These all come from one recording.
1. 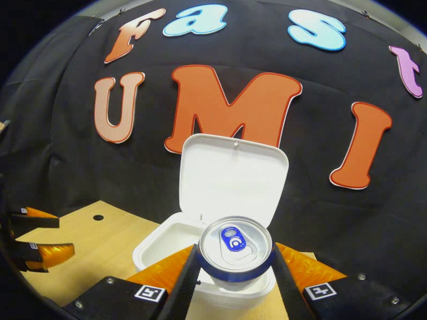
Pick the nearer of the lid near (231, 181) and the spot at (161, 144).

the lid near (231, 181)

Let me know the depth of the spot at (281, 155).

263 mm

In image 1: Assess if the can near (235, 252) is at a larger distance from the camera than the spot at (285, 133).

no

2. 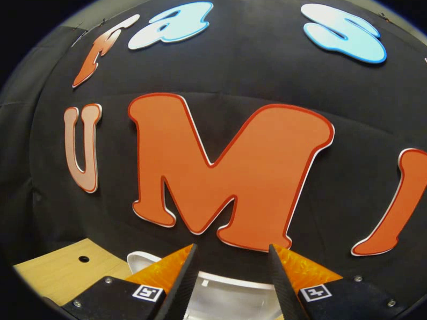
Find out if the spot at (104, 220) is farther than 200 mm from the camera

yes

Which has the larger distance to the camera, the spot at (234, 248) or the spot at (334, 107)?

the spot at (234, 248)

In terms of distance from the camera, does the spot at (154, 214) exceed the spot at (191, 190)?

yes

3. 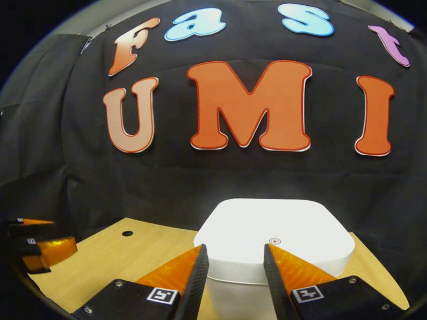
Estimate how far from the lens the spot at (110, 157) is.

662 mm

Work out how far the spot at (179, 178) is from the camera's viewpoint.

583 mm

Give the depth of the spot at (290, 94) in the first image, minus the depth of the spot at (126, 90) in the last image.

-169 mm

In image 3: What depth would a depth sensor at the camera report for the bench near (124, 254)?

456 mm

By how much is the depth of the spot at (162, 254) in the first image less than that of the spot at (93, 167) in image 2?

125 mm

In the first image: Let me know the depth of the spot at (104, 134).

592 mm

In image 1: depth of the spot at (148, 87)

473 mm

